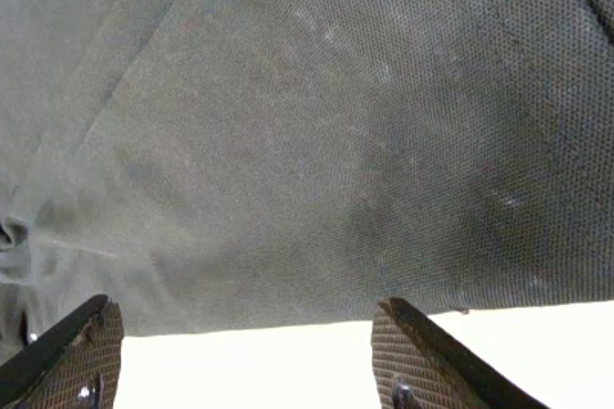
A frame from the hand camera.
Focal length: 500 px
**For this frame, decide whether the end effector is aligned with the black cloth at pixel (277,94) to within 5 centimeters. Reply YES or NO.**
YES

**What advance is still needed to bring the fingertips level with the black cloth at pixel (277,94)? (in centimetres)**
8.1 centimeters

